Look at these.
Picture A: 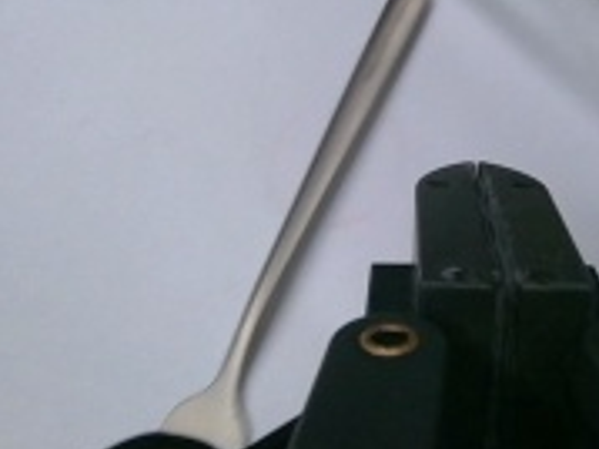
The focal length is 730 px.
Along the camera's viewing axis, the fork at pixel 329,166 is 202mm out.
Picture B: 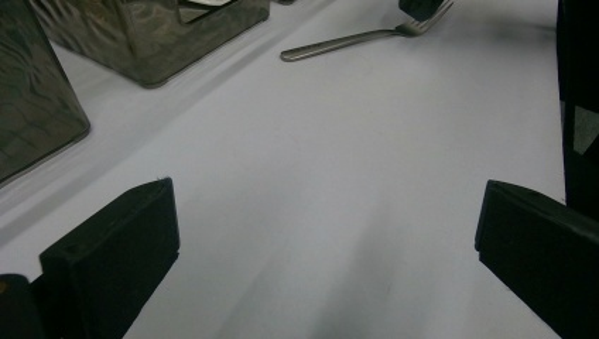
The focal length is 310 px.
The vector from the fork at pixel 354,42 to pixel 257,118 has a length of 133mm.
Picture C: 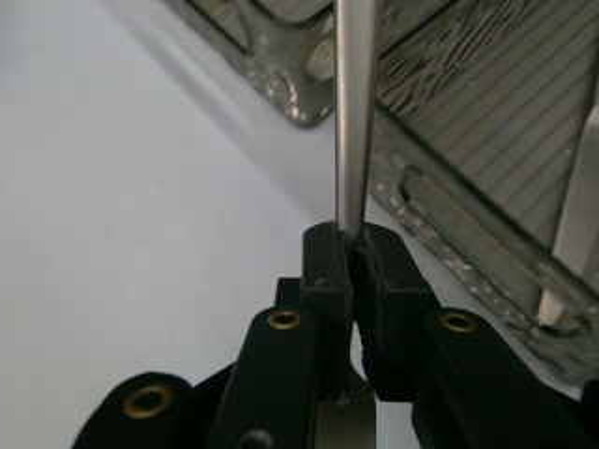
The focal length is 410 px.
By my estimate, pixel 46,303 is 204mm from the camera.
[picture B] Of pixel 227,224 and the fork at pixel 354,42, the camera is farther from the fork at pixel 354,42.
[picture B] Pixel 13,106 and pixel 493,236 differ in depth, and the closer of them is pixel 493,236.
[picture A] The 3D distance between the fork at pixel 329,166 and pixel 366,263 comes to 30mm.
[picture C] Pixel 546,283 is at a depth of 134mm.
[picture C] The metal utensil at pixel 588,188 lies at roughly 203mm from the camera.
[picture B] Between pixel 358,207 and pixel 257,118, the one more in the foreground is pixel 358,207.
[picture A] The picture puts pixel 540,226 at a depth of 83mm.
